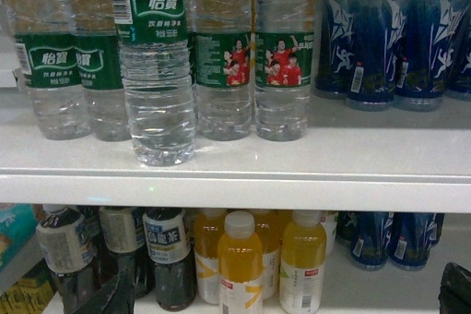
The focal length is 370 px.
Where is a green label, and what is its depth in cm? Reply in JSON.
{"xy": [284, 54], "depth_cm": 37.3}
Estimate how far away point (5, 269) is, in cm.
58.0
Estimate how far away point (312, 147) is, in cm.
41.3
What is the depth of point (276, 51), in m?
0.374
